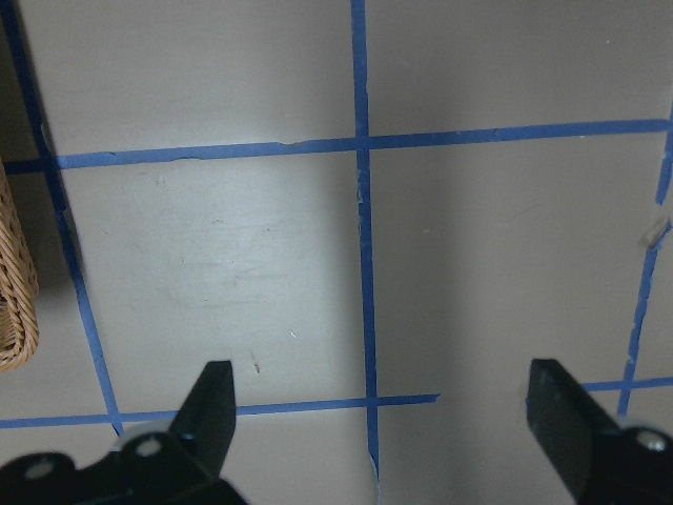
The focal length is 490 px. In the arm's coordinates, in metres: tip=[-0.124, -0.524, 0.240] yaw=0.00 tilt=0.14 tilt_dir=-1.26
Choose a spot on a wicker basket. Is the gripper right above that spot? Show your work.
Wicker basket: pixel (19, 336)
Spot straight below the gripper: (352, 197)
Error right in the picture ≈ -0.238 m
Error up in the picture ≈ -0.077 m
Picture right, in the arm's axes = (cos(yaw), sin(yaw)) = (cos(0.00), sin(0.00)) = (1.000, 0.000)
Picture up, in the arm's axes = (-sin(yaw), cos(yaw)) = (0.000, 1.000)
Move = error right × picture right + error up × picture up = -0.238 × (1.000, 0.000) + (-0.077) × (0.000, 1.000) = (-0.238, -0.077) m
Target = tip + move = (-0.124, -0.524) + (-0.238, -0.077) = (-0.362, -0.601) m
Length of the move = √((-0.238)² + (-0.077)²) = 0.250 m
Lined up (within 0.02 m)? 0.250 ≥ 0.02, so no
